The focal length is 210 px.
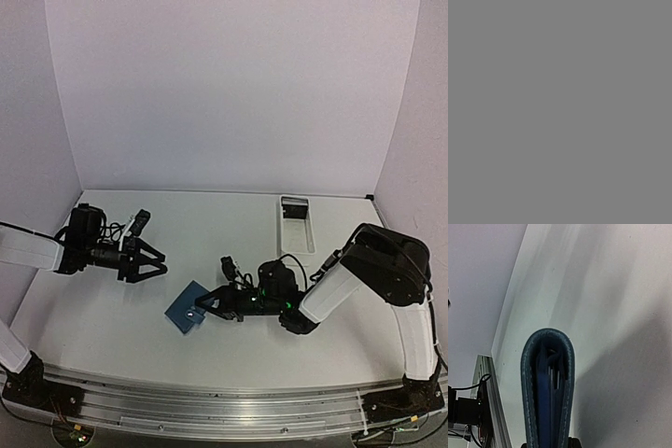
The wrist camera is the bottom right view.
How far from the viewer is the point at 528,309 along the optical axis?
337mm

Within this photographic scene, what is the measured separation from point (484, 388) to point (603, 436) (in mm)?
428

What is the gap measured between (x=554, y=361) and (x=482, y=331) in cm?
54.2

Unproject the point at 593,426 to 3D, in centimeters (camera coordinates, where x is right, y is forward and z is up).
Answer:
(2.5, 14.2, -6.4)

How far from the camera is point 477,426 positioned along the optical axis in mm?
428

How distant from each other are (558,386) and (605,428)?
77 mm

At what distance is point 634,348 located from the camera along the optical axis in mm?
126

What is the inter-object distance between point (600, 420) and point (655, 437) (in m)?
0.047

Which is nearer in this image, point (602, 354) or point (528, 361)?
point (528, 361)

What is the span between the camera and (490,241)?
1.619 feet

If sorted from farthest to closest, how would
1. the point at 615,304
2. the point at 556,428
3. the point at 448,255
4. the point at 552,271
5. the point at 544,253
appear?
the point at 448,255, the point at 544,253, the point at 552,271, the point at 615,304, the point at 556,428

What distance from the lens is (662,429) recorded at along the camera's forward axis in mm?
94

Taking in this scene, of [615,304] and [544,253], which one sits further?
[544,253]

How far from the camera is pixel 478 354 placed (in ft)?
1.960

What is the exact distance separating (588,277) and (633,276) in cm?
5.9

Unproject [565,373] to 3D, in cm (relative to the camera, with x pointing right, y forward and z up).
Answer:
(0.2, 7.7, -1.4)

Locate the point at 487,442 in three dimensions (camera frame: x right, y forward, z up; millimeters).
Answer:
(-139, 365, -207)

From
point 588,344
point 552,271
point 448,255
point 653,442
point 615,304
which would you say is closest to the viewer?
point 653,442

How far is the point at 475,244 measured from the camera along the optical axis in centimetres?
48.4

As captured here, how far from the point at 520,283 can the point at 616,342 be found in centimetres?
33.7

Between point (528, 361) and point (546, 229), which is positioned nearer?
point (528, 361)

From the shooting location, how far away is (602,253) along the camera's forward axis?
0.175 metres

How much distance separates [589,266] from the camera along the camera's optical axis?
0.632 feet
